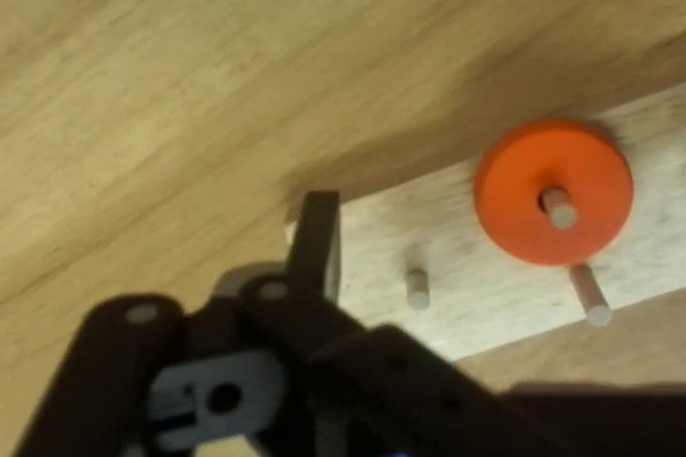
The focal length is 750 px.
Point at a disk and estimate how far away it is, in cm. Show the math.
Location: (510, 192)
Edge pixels: (473, 192), (632, 192)
Apparent size = 632 - 473 = 159 px
Real size ≈ 3.9 cm
Depth = focal length × real size / apparent size = 750 × 3.9 / 159 = 18.4 cm
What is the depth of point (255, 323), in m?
0.109
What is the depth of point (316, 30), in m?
0.188
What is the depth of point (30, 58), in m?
0.192
